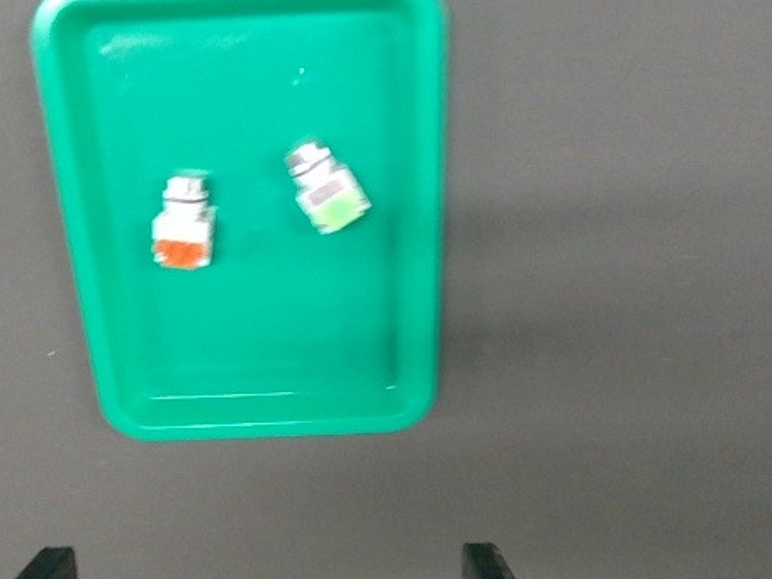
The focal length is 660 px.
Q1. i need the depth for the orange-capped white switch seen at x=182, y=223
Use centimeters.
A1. roughly 46.5 cm

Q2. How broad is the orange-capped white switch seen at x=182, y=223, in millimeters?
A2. roughly 41 mm

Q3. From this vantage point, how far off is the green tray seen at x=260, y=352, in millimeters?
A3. roughly 532 mm

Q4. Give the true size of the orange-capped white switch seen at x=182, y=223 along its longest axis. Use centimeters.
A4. roughly 6.7 cm

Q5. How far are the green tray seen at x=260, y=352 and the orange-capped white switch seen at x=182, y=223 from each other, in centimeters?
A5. roughly 12.5 cm

